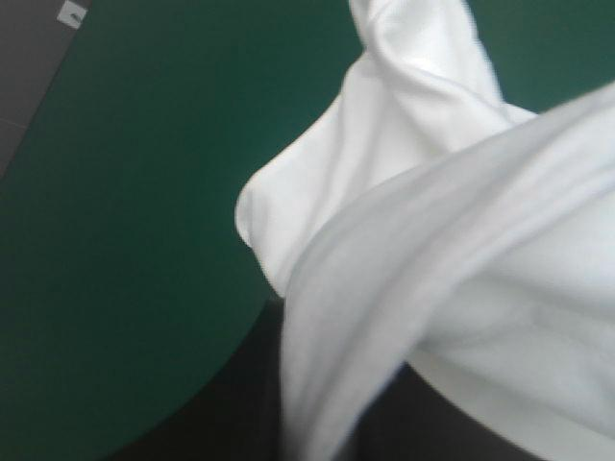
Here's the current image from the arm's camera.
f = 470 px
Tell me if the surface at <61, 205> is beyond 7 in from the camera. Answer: Yes.
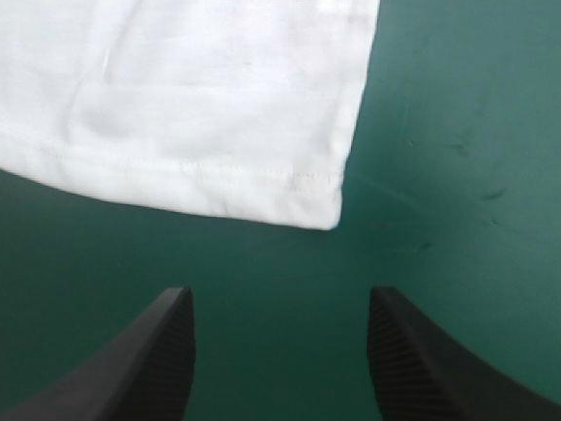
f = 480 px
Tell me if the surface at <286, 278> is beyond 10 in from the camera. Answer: No.
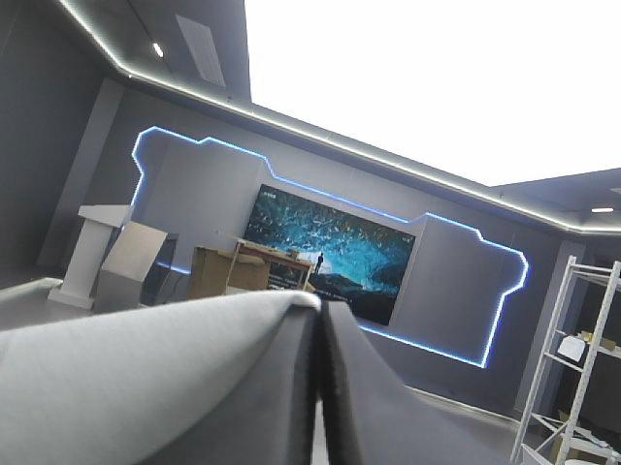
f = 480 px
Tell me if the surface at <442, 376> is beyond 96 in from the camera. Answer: Yes.
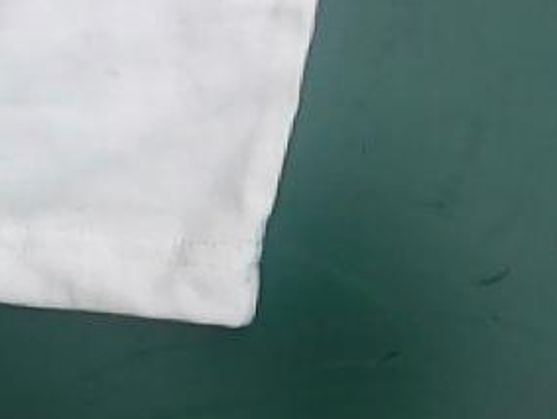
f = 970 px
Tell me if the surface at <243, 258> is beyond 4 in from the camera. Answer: Yes.
